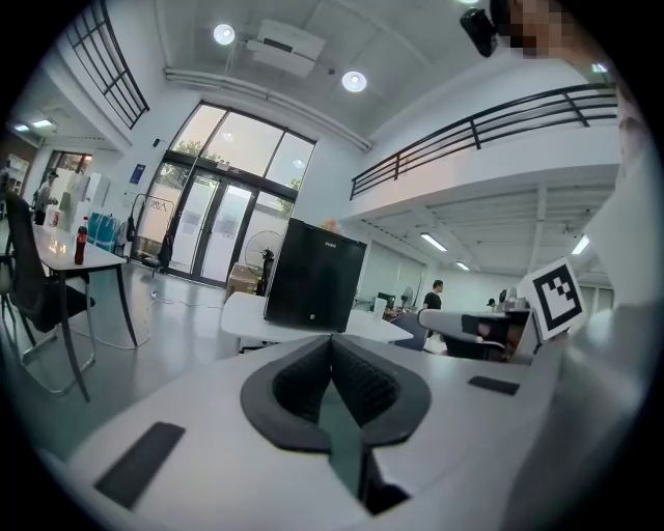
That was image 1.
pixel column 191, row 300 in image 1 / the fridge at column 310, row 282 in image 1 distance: 2.72 metres
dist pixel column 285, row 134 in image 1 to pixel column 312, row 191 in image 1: 1.97 metres
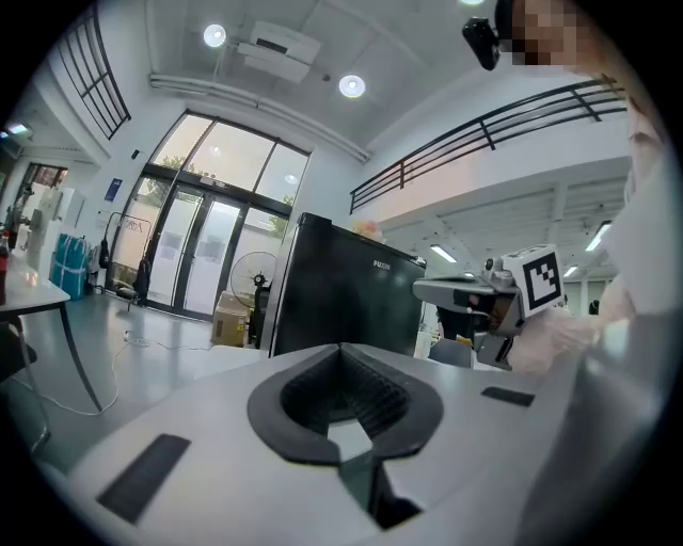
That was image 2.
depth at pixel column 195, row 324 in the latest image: 2.30 metres
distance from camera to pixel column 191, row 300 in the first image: 2.10 metres
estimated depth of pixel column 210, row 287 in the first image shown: 3.02 metres
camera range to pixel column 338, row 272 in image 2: 0.35 metres
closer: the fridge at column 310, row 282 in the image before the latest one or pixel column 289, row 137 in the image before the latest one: the fridge at column 310, row 282 in the image before the latest one
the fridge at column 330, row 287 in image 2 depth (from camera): 0.34 metres
